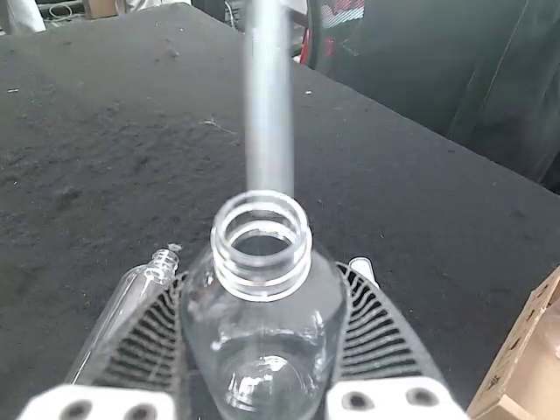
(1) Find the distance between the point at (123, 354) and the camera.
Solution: Close to 0.092 meters.
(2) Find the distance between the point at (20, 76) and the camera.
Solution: Close to 0.469 meters.
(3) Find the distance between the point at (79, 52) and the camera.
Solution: Close to 0.515 meters.
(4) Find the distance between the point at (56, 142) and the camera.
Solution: Close to 0.386 meters.
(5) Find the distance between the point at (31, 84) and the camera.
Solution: Close to 0.456 meters.
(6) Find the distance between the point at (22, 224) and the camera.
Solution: Close to 0.324 meters.
